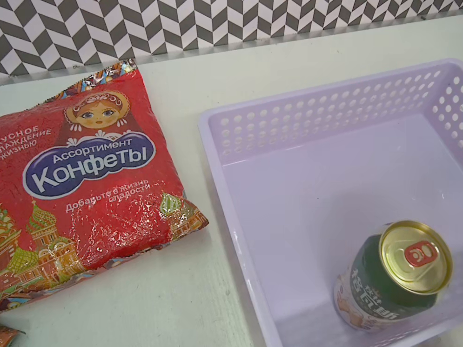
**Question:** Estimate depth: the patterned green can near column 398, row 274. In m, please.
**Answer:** 0.233 m

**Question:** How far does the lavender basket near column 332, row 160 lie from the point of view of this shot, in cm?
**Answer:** 41.2 cm

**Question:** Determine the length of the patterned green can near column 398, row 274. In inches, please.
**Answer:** 4.4 in

